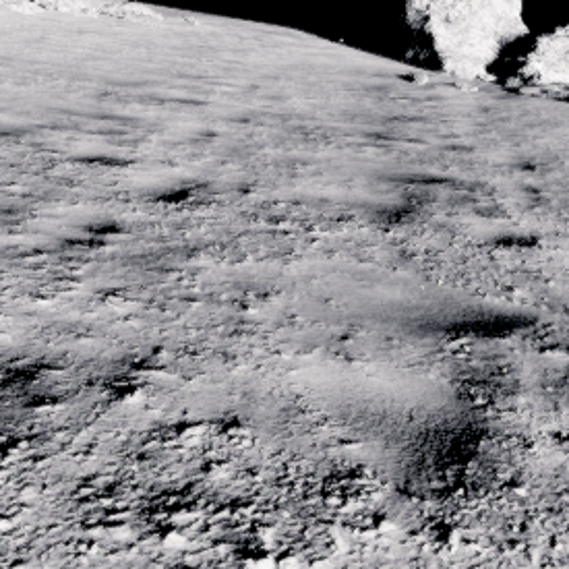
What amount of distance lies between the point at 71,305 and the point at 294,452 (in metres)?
1.63

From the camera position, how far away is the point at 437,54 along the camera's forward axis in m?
17.1

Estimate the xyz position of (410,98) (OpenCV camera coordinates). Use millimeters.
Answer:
(2427, -3625, 14073)

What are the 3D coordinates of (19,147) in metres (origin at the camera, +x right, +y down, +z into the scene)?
(-2.66, -1.34, 6.52)

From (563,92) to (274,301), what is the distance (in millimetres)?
14094

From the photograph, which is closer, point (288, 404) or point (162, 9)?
point (288, 404)

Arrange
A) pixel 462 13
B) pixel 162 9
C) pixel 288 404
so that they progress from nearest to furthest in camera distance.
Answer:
pixel 288 404 → pixel 462 13 → pixel 162 9

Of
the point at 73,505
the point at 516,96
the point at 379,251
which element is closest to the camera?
the point at 73,505

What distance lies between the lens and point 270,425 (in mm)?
2879

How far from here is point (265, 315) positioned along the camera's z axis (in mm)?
4021

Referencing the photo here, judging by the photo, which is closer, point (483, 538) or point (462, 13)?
point (483, 538)

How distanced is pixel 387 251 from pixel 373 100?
820 centimetres

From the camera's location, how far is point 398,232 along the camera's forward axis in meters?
6.38

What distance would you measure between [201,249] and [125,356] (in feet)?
6.31

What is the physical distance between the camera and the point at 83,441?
2.48 metres

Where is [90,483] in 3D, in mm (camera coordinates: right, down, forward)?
(-705, 722, 2268)

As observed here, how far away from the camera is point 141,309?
3.77 meters

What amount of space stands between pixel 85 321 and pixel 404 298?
2.29 m

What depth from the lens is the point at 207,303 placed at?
4039 mm

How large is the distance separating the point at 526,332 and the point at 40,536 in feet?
11.6

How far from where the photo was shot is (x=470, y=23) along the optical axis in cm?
1790

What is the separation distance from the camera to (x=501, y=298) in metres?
5.16

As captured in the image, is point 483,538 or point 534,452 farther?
point 534,452
